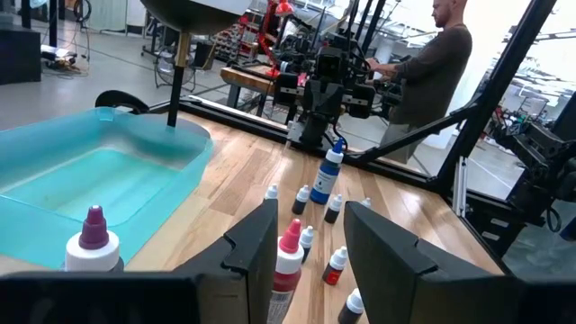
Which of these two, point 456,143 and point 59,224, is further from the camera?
point 456,143

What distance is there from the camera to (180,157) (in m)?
0.487

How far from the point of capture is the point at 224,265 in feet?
0.198

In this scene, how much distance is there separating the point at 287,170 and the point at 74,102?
114.19 inches

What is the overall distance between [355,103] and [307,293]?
1.228 feet

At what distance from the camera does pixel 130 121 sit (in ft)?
1.573

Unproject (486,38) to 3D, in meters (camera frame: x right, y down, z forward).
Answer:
(1.974, -1.270, 2.900)

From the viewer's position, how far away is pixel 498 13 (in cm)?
281.3

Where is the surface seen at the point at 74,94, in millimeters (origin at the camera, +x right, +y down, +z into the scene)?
(-2116, -689, 2822)

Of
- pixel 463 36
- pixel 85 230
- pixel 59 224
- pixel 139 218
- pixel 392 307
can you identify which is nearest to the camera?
pixel 392 307

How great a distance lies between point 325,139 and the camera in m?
0.780

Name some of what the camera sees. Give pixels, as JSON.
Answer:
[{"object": "person", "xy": [432, 67]}, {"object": "red bottle", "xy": [288, 262]}]

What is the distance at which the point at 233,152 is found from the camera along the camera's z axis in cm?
62.5

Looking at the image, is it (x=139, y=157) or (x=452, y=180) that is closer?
(x=139, y=157)

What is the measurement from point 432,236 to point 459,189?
243mm

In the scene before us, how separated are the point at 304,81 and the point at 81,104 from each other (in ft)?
9.291

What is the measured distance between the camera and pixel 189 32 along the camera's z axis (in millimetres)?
480

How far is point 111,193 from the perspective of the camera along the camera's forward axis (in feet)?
1.269
